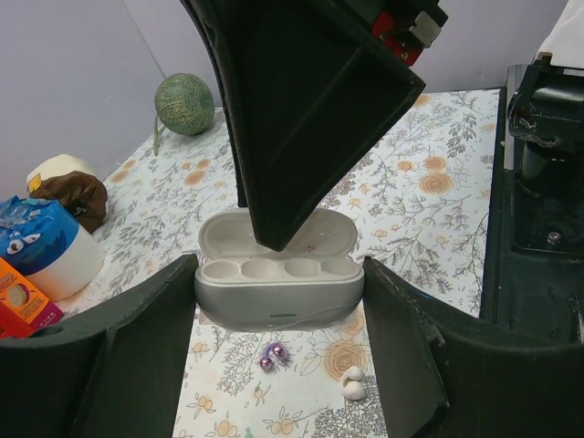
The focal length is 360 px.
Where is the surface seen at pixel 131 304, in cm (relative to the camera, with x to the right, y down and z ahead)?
(-3.9, 2.1, 9.2)

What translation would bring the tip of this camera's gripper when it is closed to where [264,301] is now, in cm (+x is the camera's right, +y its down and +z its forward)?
(-0.6, 1.1, -1.8)

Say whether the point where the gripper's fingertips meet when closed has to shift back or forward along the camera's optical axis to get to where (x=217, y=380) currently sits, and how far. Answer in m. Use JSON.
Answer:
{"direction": "forward", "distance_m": 0.213}

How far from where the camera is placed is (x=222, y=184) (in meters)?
0.605

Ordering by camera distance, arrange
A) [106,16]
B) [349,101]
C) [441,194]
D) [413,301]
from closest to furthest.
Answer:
[413,301] < [349,101] < [441,194] < [106,16]

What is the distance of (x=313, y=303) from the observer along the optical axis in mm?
134

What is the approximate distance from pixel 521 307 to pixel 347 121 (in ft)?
0.998

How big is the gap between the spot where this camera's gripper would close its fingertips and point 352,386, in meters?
0.210

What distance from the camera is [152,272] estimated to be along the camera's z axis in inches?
19.87

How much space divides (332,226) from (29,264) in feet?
1.575

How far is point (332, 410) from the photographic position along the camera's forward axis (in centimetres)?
31.2

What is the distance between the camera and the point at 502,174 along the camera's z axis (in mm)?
439

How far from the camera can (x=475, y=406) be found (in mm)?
62

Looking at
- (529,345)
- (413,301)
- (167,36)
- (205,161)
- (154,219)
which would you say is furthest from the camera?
(167,36)

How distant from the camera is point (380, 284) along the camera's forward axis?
0.380ft

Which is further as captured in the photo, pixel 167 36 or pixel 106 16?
pixel 167 36

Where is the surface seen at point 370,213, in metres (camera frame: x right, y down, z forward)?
(0.110, -0.011, 0.459)

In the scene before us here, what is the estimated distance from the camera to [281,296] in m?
0.132

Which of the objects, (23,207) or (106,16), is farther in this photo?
(106,16)

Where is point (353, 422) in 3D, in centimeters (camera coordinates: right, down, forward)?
(5.8, 16.9, 30.0)

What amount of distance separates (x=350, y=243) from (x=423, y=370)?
7.7 centimetres

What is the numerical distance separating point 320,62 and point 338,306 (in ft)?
0.281

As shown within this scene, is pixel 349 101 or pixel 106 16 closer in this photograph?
pixel 349 101

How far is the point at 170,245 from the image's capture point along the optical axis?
535 mm

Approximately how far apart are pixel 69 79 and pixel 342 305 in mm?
772

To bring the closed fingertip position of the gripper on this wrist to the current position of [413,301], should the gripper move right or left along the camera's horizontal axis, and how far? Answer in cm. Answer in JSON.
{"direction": "right", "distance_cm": 3.6}

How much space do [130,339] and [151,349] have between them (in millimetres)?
15
